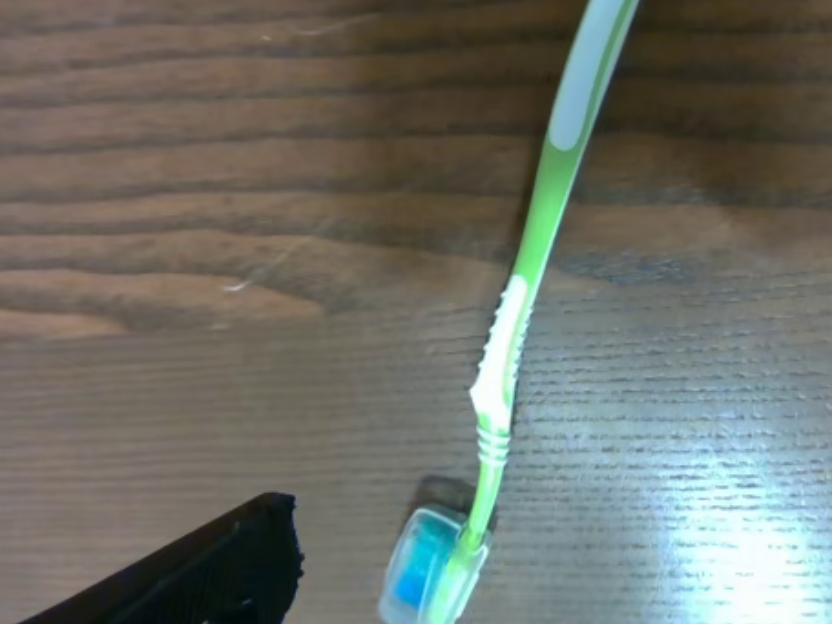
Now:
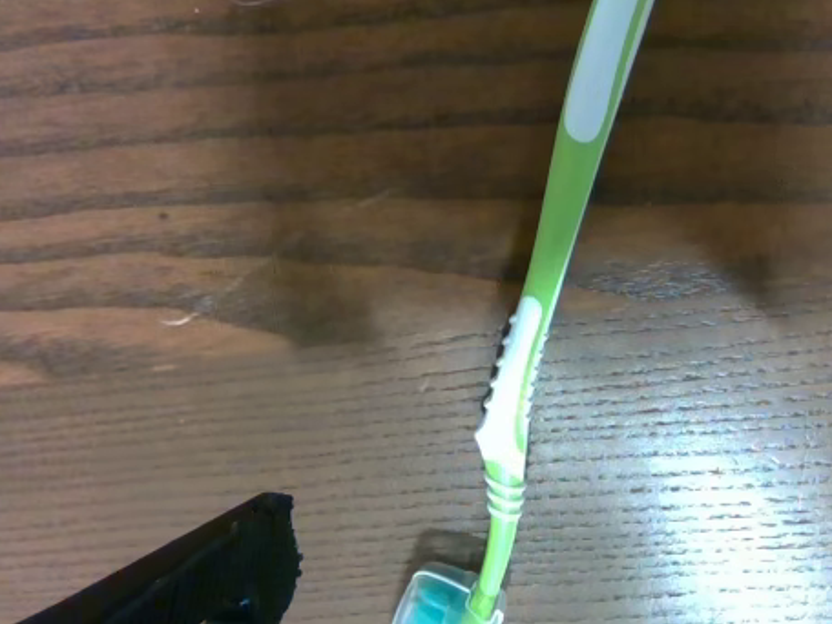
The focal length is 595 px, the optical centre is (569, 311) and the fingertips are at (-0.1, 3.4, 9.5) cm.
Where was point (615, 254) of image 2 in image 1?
[593, 244]
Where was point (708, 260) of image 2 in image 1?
[671, 251]
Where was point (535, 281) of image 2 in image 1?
[522, 266]
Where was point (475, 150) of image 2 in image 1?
[481, 155]
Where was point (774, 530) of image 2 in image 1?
[726, 491]
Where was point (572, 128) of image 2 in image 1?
[554, 139]
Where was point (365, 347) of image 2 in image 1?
[384, 315]
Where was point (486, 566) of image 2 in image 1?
[475, 507]
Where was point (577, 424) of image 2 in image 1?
[557, 388]
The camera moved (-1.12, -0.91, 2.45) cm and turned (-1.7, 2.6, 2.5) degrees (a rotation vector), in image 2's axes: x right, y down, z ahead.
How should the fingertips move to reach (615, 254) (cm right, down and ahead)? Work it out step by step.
Same point in image 1: (593, 244)
Lens distortion: small
Corrected for the turn = (593, 244) rotated by (1.7, -2.6, -2.5) degrees = (563, 226)
Disparity in x = 563 - 615 = -52 px
Pixels from centre = 563 - 569 = -6 px
Depth = (focal length * move right - pixels from centre * move ahead) / disparity = (595 * (-1.12) - (-6) * 2.45) / (-52) = (-666.4 - (-14.7)) / (-52) = -651.7 / (-52) = 12.5 cm
Right of the camera = (x - centre x) * depth / focal length = (615 - 569) * 12.5 / 595 = 1.0 cm
Down from the camera = (y - centre y) * depth / focal length = (254 - 311) * 12.5 / 595 = -1.2 cm
From the fingertips = (right, down, depth) - fingertips = (1.0, -1.2, 12.5) - (-0.1, 3.4, 9.5) = (1.1, -4.6, 3.0) cm
Between the fingers? no
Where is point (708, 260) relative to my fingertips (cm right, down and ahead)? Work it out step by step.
Same point in image 1: (671, 251)
Lens distortion: small
Corrected for the turn = (671, 251) rotated by (1.7, -2.6, -2.5) degrees = (641, 230)
Disparity in x = 641 - 708 = -67 px
Pixels from centre = 641 - 569 = 72 px
Depth = (focal length * move right - pixels from centre * move ahead) / disparity = (595 * (-1.12) - 72 * 2.45) / (-67) = (-666.4 - 176.4) / (-67) = -842.8 / (-67) = 12.6 cm
Right of the camera = (x - centre x) * depth / focal length = (708 - 569) * 12.6 / 595 = 2.9 cm
Down from the camera = (y - centre y) * depth / focal length = (260 - 311) * 12.6 / 595 = -1.1 cm
From the fingertips = (right, down, depth) - fingertips = (2.9, -1.1, 12.6) - (-0.1, 3.4, 9.5) = (3.0, -4.5, 3.1) cm
Between the fingers? no
